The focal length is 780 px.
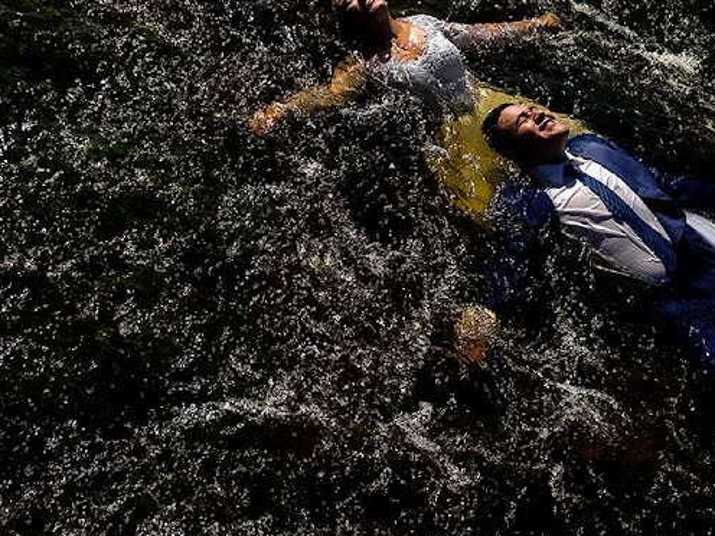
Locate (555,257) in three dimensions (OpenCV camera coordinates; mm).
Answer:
(1271, -71, 4928)

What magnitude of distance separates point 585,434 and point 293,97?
2.99 m

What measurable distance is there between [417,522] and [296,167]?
8.14 feet

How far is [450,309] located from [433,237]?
56cm

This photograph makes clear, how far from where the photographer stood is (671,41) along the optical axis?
6647mm

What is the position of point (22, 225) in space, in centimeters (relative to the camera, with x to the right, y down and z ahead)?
(-197, -26, 468)

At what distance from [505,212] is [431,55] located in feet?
4.56

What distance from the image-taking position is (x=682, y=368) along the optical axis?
4.69m

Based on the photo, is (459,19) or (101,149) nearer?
(101,149)

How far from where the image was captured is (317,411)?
14.1ft

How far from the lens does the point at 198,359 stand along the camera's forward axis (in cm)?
442

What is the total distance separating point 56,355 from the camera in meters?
4.31

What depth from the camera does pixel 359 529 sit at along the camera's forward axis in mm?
3987

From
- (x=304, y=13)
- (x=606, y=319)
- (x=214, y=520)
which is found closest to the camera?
(x=214, y=520)

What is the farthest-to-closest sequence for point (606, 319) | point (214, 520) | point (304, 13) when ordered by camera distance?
1. point (304, 13)
2. point (606, 319)
3. point (214, 520)

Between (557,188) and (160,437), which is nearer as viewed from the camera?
(160,437)

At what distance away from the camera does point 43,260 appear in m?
4.59

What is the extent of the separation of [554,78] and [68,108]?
12.3ft

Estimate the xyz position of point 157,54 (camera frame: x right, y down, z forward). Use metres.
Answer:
(-1.49, -1.60, 5.80)

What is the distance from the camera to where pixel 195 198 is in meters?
5.06

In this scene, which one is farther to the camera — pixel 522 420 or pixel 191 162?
pixel 191 162

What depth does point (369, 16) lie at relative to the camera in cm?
553

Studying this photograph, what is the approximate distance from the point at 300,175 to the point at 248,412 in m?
1.77
